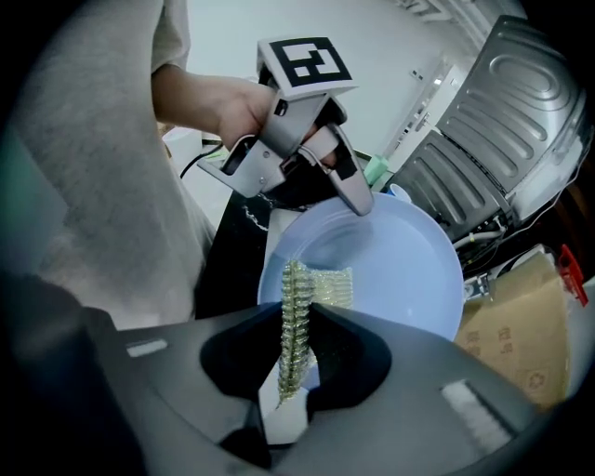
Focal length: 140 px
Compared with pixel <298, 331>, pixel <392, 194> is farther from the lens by 22.9 cm.
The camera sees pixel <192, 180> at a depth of 130.5 cm.
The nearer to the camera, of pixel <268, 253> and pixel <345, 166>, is pixel <345, 166>.
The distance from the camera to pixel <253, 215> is 25.4 cm.
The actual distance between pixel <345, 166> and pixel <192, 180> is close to 183.1 cm.
